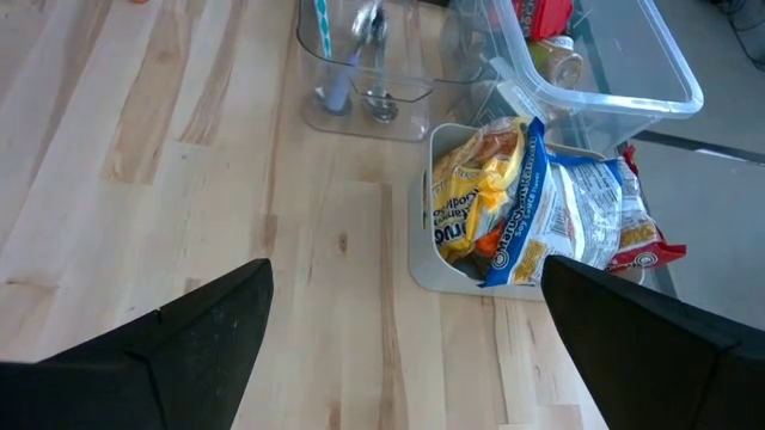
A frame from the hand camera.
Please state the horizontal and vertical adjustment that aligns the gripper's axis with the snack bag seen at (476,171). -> right by 6.5 cm, then down by 2.2 cm
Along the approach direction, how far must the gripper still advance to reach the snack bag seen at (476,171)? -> ~20.6 cm
